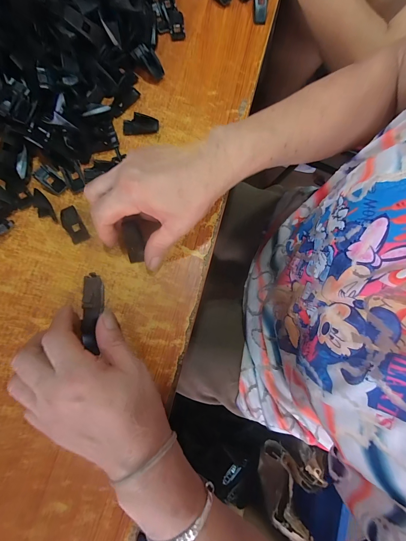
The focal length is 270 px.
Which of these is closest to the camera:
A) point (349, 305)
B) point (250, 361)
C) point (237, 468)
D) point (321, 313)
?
point (349, 305)

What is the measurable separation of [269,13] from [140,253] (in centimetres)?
36.1

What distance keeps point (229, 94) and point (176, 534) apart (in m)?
0.43

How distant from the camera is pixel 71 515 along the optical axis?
0.771 ft

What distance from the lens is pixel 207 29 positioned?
0.35 meters

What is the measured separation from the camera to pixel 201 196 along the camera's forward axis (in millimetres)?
226

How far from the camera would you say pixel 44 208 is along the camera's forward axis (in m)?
0.28

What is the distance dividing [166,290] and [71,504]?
20.7cm

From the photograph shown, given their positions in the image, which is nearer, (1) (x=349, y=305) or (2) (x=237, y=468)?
(1) (x=349, y=305)

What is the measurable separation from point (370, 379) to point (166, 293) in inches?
7.42

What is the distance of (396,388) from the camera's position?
0.576ft

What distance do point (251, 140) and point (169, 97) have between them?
0.17 m

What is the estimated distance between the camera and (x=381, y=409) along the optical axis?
18.3 centimetres

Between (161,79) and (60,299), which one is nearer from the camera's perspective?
(60,299)

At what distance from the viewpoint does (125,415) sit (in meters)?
0.19

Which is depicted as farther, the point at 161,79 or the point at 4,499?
the point at 161,79

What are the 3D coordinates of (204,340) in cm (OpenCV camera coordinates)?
(0.2, 10.7, 40.7)

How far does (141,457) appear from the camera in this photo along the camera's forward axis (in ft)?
0.63

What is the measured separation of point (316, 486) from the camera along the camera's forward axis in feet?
1.80

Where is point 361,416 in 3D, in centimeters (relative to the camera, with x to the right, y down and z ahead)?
(11.6, 10.7, 19.5)

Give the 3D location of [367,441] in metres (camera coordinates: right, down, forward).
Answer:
(0.119, 0.123, 0.193)

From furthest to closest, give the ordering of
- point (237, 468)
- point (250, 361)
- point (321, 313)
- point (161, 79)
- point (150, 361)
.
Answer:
point (237, 468) → point (250, 361) → point (161, 79) → point (150, 361) → point (321, 313)

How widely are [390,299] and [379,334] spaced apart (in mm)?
27
